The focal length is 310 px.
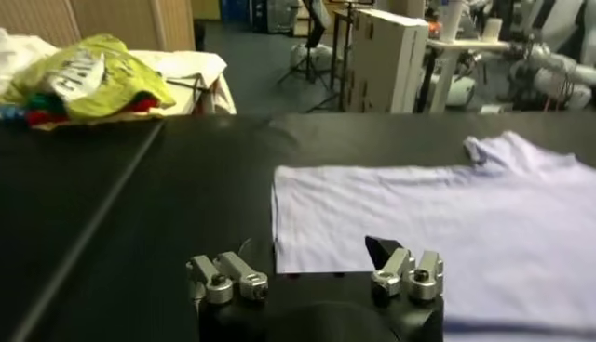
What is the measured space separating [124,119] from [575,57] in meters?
2.281

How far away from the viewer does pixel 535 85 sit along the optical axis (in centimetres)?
189.6

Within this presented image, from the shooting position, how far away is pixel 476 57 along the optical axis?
2.074 m

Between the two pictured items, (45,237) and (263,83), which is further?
(263,83)

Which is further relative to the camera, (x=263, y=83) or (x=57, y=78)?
(x=263, y=83)

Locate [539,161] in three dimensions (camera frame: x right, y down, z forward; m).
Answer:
(0.415, -0.018, 0.521)

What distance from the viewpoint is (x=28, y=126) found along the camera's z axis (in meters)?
0.581

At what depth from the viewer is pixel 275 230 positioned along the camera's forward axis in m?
0.370

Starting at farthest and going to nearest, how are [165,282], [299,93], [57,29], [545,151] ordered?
[299,93] → [57,29] → [545,151] → [165,282]

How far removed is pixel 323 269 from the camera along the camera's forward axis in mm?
322

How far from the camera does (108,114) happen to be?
58.0cm

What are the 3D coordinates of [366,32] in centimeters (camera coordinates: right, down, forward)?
(36.3, -74.3, 162.7)

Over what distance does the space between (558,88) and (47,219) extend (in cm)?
243.1

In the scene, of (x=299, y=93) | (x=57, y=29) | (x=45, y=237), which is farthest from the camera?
(x=299, y=93)

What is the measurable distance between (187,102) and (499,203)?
2.123ft

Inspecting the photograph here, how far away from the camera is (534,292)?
0.973 ft

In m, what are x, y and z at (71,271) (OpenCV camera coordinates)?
(-0.234, 0.103, 0.312)

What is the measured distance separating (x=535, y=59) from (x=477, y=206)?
1.586 meters

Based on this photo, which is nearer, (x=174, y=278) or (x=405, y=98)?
(x=174, y=278)

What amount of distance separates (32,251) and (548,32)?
2371mm

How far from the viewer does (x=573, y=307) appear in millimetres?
283

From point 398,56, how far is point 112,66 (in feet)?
3.586

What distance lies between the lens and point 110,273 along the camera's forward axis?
1.020 feet
